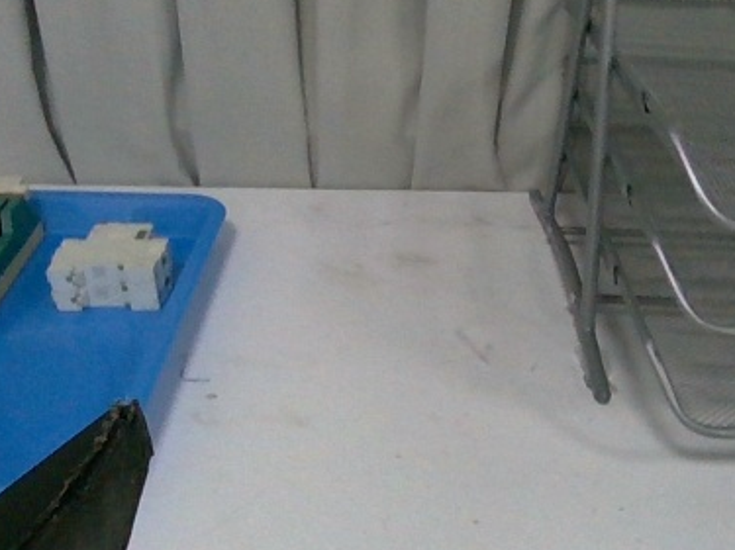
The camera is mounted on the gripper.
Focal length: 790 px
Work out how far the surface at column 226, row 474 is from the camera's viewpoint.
Roughly 451mm.
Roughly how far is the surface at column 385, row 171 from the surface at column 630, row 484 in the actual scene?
Approximately 395mm.
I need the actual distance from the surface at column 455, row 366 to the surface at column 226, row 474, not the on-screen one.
Best guess: 169mm.
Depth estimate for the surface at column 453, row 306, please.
I'd estimate 592mm.
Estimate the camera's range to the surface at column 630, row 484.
That's 443mm.
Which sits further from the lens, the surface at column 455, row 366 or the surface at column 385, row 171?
Farther: the surface at column 385, row 171
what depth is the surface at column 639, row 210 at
About 461mm from the camera.
